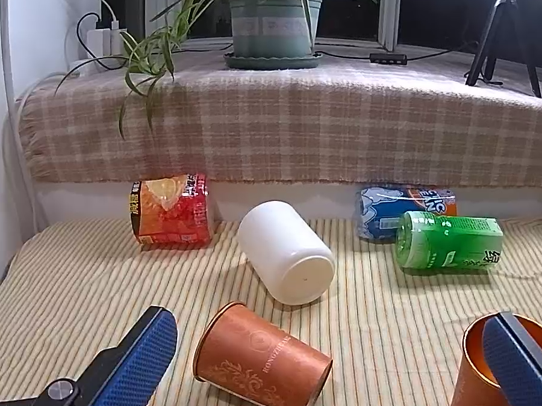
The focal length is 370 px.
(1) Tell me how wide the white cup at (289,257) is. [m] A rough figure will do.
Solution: roughly 0.07 meters
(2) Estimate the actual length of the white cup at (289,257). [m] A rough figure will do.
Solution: Estimated 0.11 meters.
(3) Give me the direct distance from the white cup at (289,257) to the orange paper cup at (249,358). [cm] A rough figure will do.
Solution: The distance is about 11 centimeters.
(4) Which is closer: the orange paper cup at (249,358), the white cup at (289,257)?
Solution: The orange paper cup, by the look of it.
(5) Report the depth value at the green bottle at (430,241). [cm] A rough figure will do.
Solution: Its depth is about 39 centimeters.
